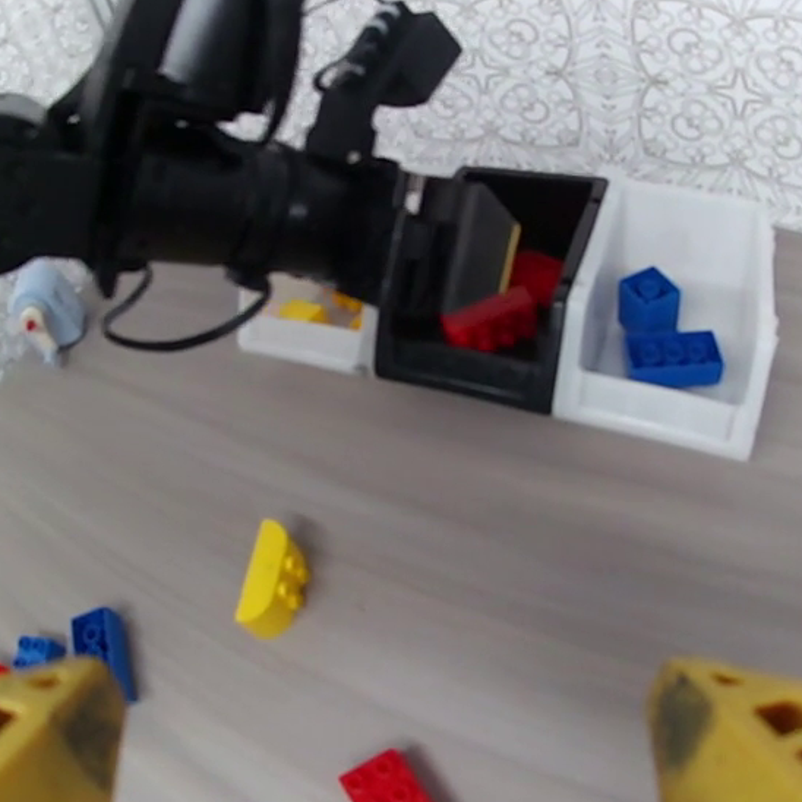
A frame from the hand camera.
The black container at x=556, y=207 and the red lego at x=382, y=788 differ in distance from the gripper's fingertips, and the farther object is the black container.
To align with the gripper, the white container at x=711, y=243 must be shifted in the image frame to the left.
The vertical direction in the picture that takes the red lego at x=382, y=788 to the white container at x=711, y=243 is up.
